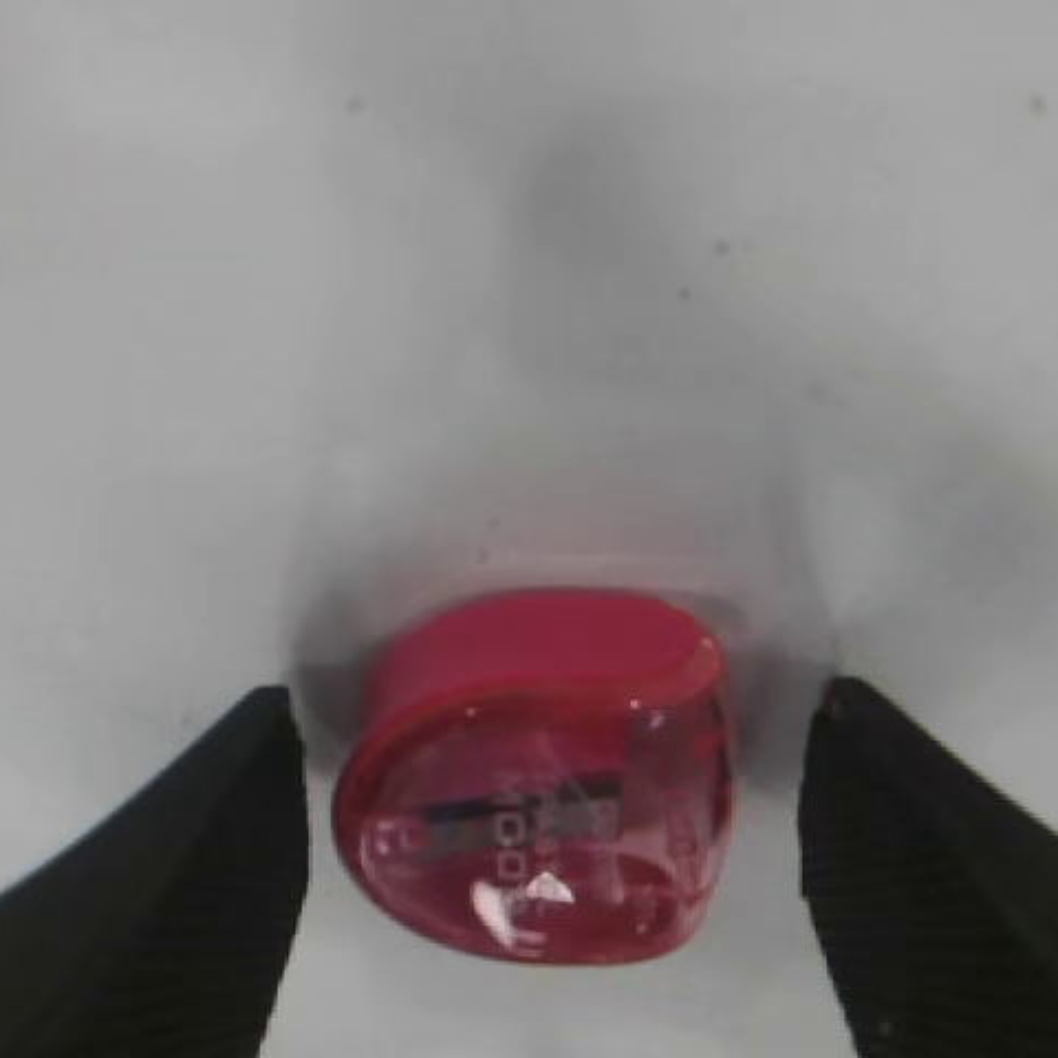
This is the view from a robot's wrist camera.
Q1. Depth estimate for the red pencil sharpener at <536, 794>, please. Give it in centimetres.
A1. It's roughly 10.7 centimetres from the lens.

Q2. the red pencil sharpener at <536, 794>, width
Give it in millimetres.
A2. Best guess: 39 millimetres.

